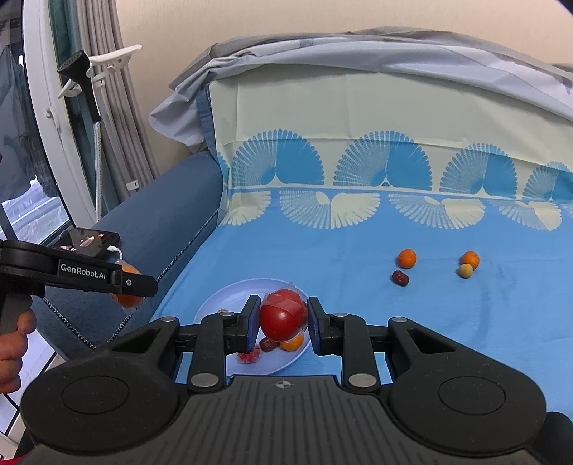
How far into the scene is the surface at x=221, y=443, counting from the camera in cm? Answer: 3.8 cm
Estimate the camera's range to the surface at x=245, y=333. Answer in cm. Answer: 9.6 cm
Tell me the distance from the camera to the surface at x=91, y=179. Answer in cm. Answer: 84.1 cm
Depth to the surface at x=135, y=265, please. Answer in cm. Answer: 43.3 cm
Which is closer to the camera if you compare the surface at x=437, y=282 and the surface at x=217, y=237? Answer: The surface at x=437, y=282
